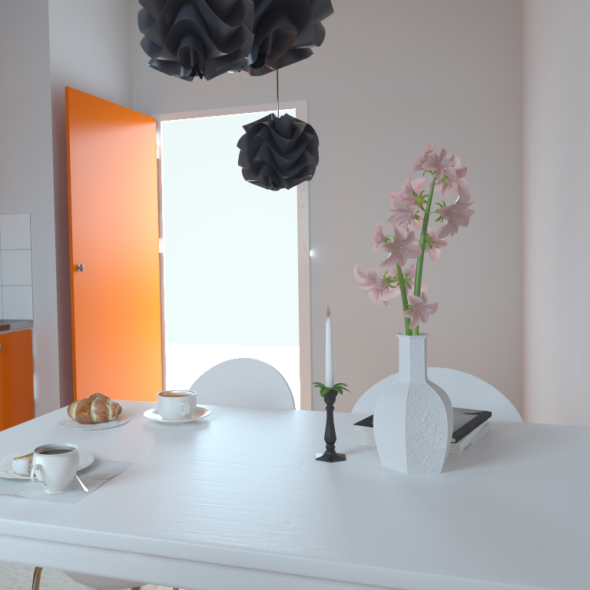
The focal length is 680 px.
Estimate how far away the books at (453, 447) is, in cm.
143.0
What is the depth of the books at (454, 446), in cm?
143.4
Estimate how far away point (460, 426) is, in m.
1.429
